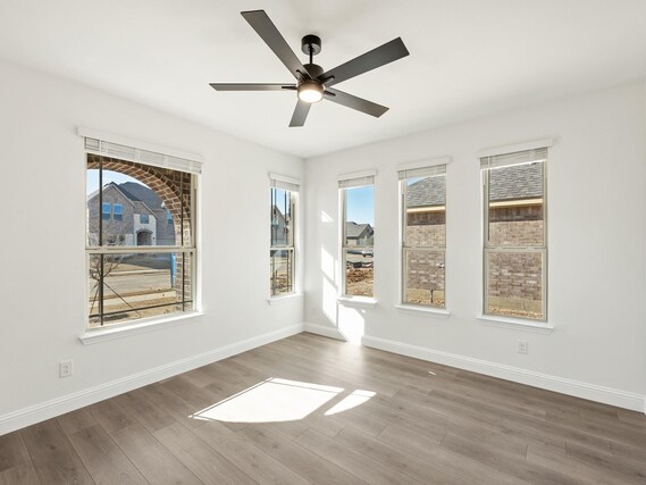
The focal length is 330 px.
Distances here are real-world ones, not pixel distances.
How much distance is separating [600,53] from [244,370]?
413 centimetres

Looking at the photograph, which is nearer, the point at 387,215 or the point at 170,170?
the point at 170,170

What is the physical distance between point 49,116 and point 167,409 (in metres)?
2.57

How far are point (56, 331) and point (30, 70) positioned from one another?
2.04 meters

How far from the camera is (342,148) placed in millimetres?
4586

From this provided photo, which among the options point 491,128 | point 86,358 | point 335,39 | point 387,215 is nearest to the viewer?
point 335,39

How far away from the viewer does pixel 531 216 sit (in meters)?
3.26

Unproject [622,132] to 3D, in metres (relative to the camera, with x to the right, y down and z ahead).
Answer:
(2.53, -0.93, 2.73)

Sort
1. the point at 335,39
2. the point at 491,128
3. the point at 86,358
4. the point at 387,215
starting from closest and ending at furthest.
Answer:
the point at 335,39 → the point at 86,358 → the point at 491,128 → the point at 387,215

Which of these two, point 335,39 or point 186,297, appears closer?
point 335,39

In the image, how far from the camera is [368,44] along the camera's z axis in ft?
7.33

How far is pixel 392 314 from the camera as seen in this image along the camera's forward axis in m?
4.17

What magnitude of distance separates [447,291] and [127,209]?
347 centimetres

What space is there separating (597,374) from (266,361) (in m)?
3.23

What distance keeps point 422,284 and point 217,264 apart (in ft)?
8.18

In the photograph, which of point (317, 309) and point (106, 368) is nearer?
point (106, 368)

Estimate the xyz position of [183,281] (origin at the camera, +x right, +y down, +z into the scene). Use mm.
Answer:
(-1555, 429, 3672)

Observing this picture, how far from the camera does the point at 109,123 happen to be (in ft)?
9.78

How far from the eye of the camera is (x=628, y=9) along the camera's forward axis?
1878 mm

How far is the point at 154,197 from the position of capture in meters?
3.44

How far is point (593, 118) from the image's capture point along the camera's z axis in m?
2.87

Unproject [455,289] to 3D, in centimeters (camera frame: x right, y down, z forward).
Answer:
(149, 52, 366)

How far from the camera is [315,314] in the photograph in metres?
4.99
